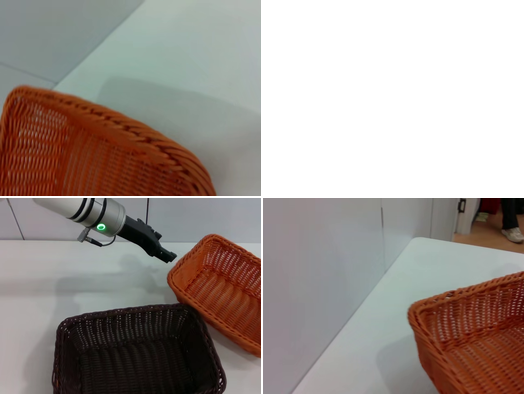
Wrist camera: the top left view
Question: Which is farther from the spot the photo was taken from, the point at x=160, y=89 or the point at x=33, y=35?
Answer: point at x=33, y=35

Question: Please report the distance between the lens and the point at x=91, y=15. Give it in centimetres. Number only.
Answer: 46

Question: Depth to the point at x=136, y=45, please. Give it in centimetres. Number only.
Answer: 44

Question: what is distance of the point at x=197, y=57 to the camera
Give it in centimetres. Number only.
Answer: 34

